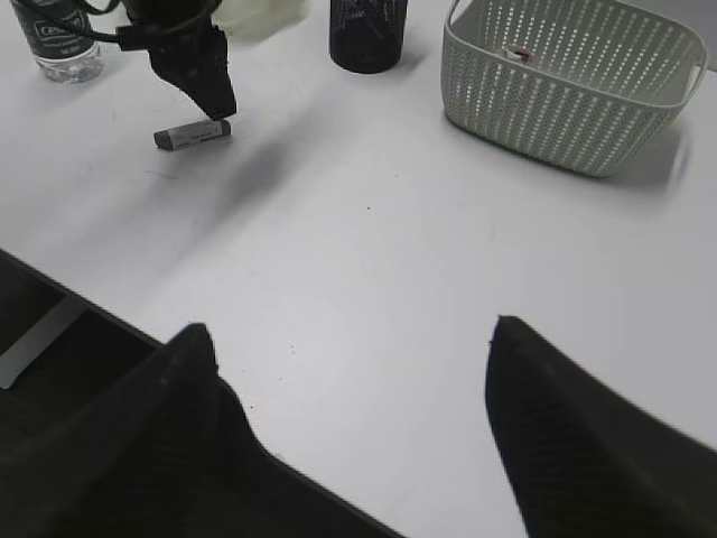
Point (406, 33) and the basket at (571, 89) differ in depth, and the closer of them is the basket at (571, 89).
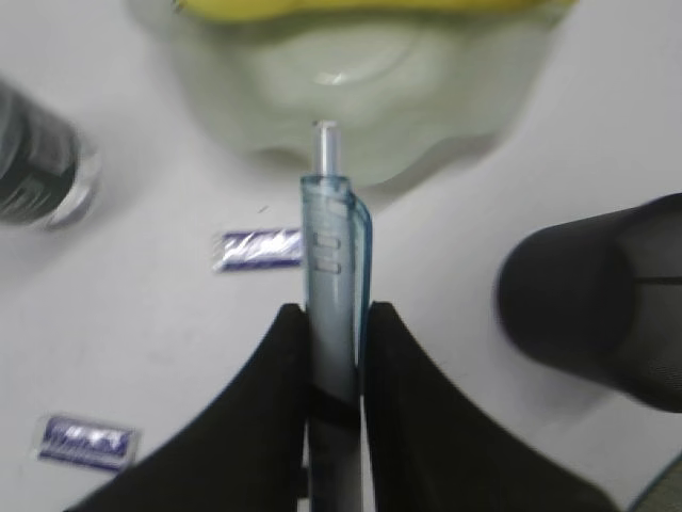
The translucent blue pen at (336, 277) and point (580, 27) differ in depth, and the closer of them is the translucent blue pen at (336, 277).
